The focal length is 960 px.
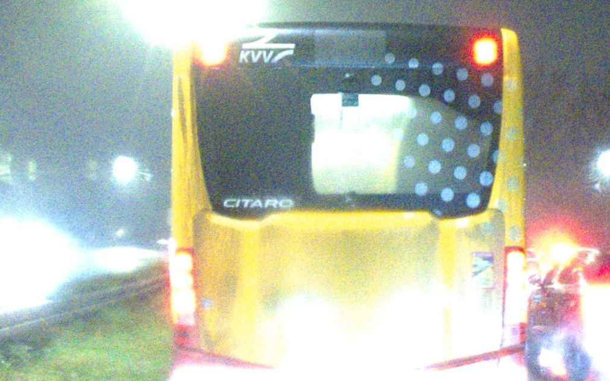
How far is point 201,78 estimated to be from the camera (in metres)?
6.68

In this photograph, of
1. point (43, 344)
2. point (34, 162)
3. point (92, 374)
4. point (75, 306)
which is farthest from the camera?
point (34, 162)

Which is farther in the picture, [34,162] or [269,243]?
[34,162]

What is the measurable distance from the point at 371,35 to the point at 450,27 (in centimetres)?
54

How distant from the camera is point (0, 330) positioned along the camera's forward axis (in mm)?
10462

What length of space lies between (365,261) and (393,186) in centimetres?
52

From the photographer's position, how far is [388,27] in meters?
6.62

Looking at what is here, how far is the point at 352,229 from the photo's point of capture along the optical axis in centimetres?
648

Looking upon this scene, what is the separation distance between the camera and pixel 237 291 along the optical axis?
21.4 feet

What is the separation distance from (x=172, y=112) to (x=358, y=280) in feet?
5.34

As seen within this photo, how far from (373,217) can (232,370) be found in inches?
53.8

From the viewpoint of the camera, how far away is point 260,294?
650 centimetres

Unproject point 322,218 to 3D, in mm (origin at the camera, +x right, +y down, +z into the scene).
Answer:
(122, 178, 6528)

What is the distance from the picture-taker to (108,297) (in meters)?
16.3

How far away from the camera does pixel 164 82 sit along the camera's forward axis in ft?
21.4

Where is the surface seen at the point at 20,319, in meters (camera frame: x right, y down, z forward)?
(-3.34, 1.46, 11.64)

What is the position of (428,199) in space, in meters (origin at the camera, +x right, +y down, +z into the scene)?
(0.84, 0.06, 6.55)

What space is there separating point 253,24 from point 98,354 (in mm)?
6569

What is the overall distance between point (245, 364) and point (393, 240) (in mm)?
1276

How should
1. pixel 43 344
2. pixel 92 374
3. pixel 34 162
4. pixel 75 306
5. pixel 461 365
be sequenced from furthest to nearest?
pixel 34 162 → pixel 75 306 → pixel 43 344 → pixel 92 374 → pixel 461 365

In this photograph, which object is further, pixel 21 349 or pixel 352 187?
pixel 21 349

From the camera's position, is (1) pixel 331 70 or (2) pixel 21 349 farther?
(2) pixel 21 349

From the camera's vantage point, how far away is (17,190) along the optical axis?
230 feet
